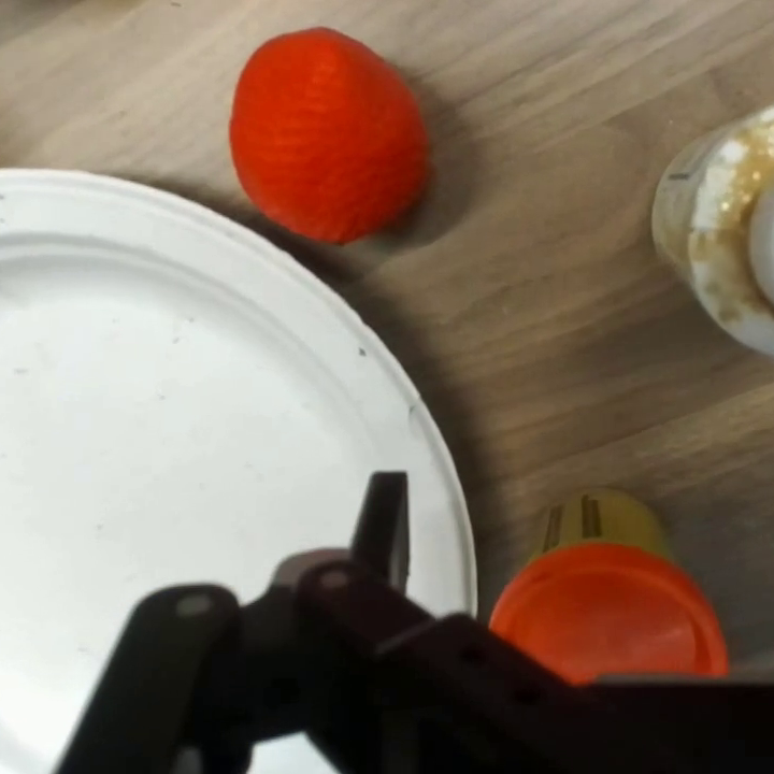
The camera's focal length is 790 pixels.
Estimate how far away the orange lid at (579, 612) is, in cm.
16.3
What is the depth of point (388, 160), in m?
0.166
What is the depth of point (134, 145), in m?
0.208
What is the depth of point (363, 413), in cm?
19.9
